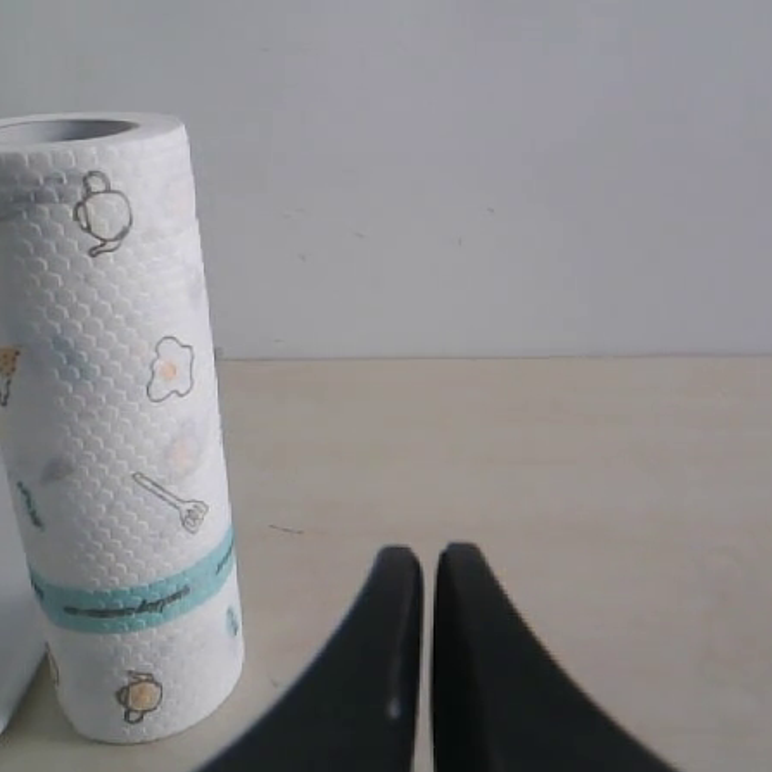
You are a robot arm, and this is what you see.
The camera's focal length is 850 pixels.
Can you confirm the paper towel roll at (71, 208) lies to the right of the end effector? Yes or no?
no
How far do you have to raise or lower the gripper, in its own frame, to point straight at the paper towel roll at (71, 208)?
up by 2.7 cm
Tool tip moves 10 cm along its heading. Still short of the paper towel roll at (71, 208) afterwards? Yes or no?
yes
